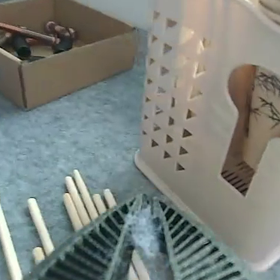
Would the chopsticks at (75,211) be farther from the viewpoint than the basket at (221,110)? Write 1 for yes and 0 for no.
1
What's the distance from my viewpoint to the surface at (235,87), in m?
approximately 0.179 m
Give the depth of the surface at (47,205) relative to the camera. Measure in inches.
approximately 9.8 in
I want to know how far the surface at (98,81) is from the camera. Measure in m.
approximately 0.380 m
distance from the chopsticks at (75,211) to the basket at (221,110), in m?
approximately 0.123 m
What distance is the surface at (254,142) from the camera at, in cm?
approximately 18.2 cm
